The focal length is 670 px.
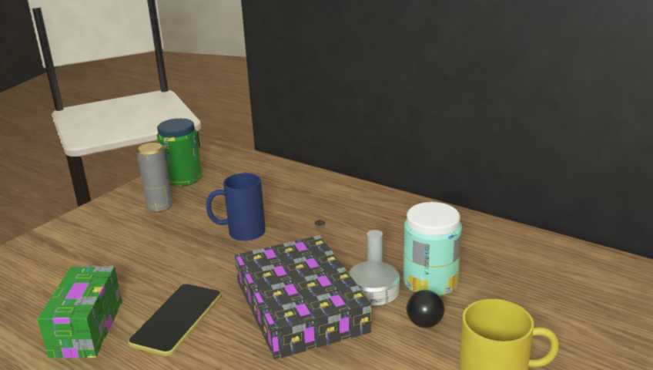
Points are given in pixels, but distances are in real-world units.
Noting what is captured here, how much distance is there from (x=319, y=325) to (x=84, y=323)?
333 millimetres

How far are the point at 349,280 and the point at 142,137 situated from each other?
1328 mm

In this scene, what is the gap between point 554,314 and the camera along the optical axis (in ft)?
3.38

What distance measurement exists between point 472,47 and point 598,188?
373 millimetres

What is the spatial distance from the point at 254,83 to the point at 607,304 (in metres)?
1.04

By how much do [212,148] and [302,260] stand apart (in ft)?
2.09

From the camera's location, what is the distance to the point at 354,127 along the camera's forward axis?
1.61 metres

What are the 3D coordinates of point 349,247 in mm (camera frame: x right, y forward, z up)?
(41, 1221, -112)

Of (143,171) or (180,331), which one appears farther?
(143,171)

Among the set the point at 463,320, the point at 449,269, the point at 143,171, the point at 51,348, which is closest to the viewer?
the point at 463,320

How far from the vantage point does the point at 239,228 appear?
124.2cm

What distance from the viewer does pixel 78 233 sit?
129.7 centimetres

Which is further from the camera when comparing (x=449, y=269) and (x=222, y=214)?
(x=222, y=214)

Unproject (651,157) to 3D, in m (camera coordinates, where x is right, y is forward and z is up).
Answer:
(0.596, 1.237, 0.050)

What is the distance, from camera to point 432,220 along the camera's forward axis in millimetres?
1036

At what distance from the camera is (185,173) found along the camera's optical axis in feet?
4.74

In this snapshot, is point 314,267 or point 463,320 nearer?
point 463,320

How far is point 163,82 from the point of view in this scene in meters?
2.52

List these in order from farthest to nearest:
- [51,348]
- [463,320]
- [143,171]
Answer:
[143,171], [51,348], [463,320]

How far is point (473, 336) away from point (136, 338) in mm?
494

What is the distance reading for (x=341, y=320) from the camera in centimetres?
97.5

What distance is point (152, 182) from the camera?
4.355 ft

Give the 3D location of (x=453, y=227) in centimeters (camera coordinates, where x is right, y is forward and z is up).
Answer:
(19.4, 102.9, -6.5)
